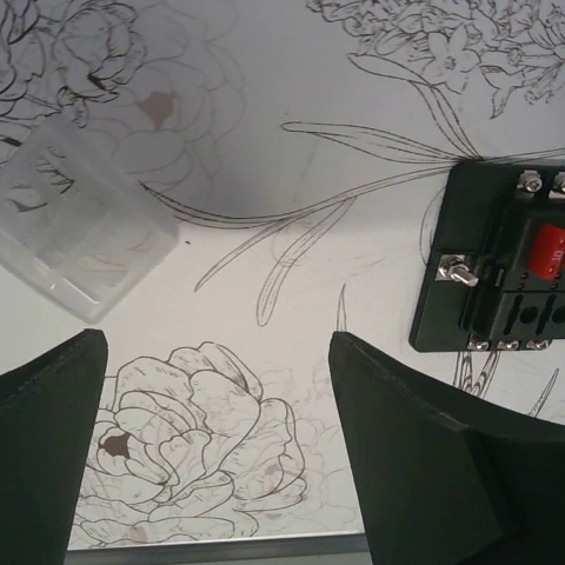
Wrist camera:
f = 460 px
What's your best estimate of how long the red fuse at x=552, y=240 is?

approx. 1.9 cm

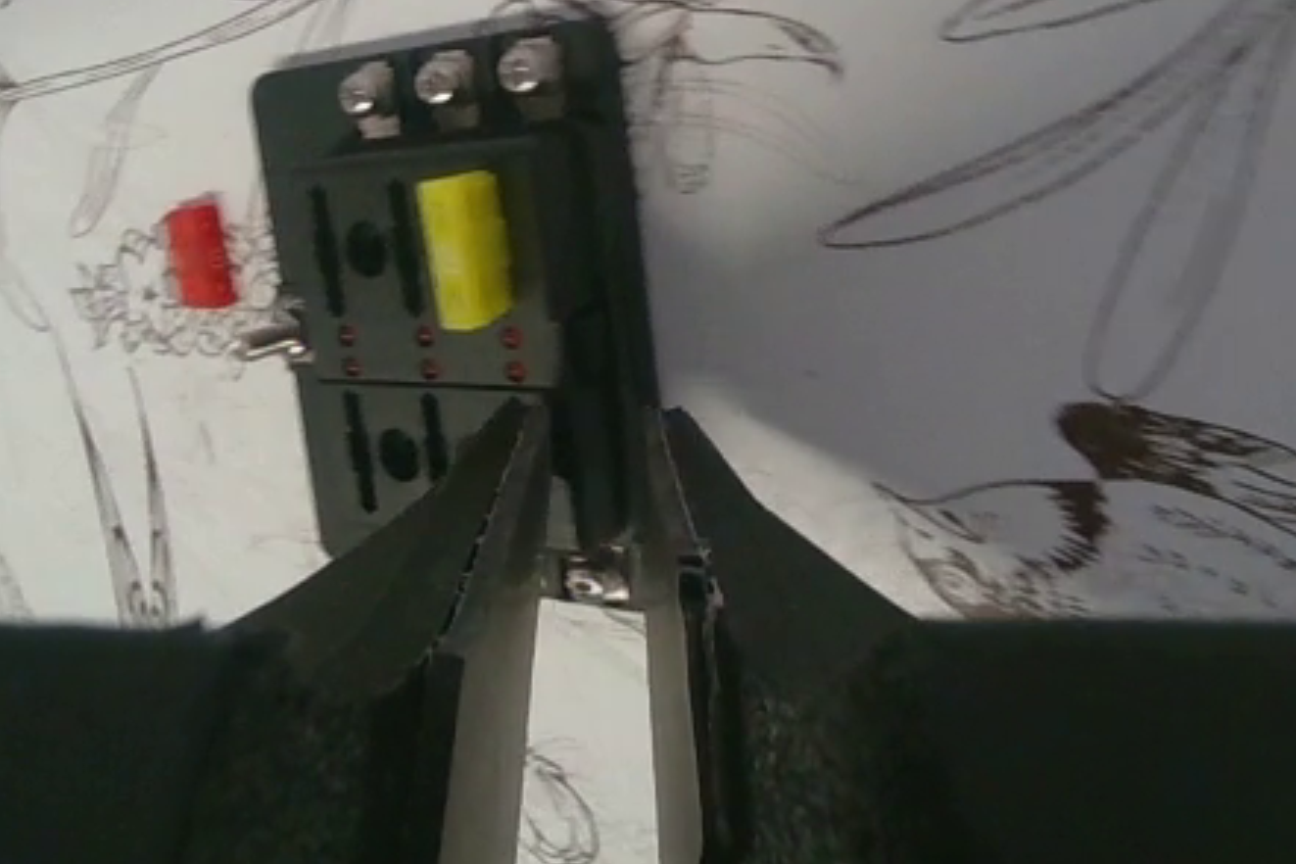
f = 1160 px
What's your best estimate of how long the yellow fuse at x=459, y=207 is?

approx. 1.9 cm

